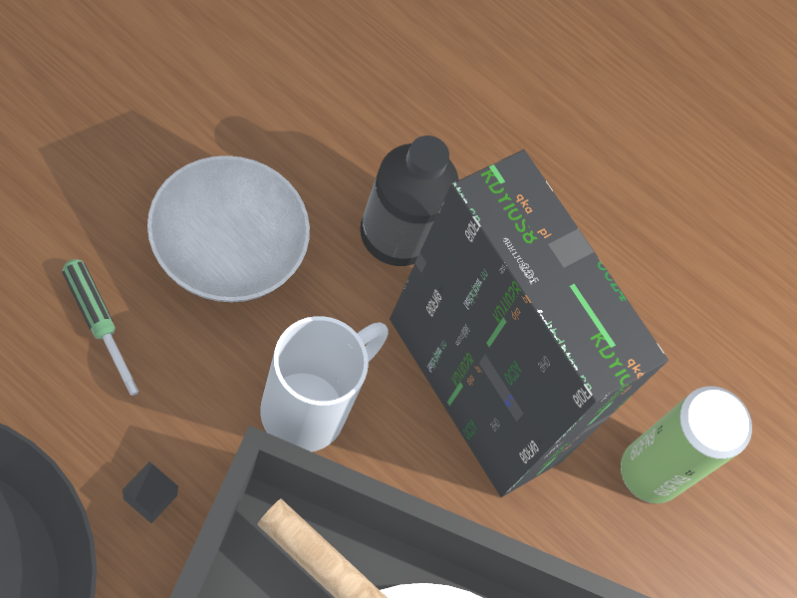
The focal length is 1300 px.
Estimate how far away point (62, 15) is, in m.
1.095
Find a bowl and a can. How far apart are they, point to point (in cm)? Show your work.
Bowl: pixel (228, 228), depth ≈ 104.1 cm
Can: pixel (686, 445), depth ≈ 90.6 cm
Difference in the image plane ≈ 37.2 cm
Depth difference = 104.1 − 90.6 = 13.5 cm
Straight-line distance = √(difference in the image plane² + depth difference²) = √(37.2² + 13.5²) = 39.6 cm
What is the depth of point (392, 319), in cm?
103.3
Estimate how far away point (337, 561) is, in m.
0.903
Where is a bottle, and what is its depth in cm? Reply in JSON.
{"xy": [406, 199], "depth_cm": 97.1}
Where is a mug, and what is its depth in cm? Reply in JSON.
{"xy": [317, 374], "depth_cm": 100.2}
